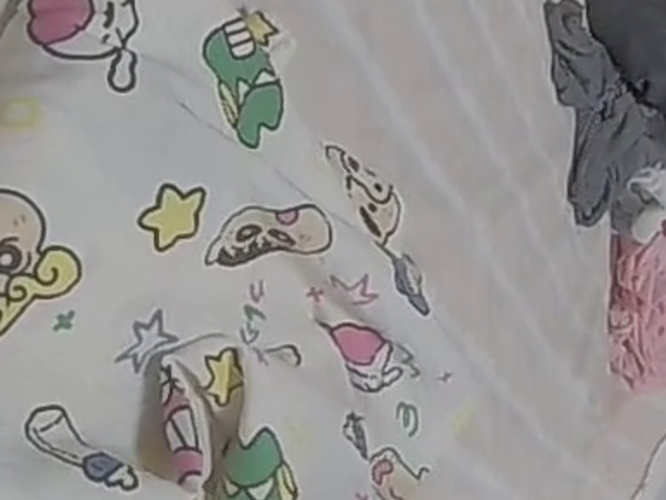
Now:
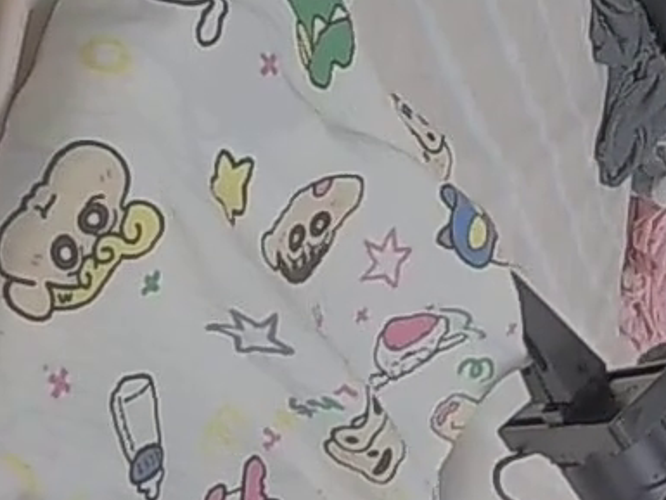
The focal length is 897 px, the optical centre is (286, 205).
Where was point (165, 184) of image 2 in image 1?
[81, 230]
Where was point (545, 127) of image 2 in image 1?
[510, 172]
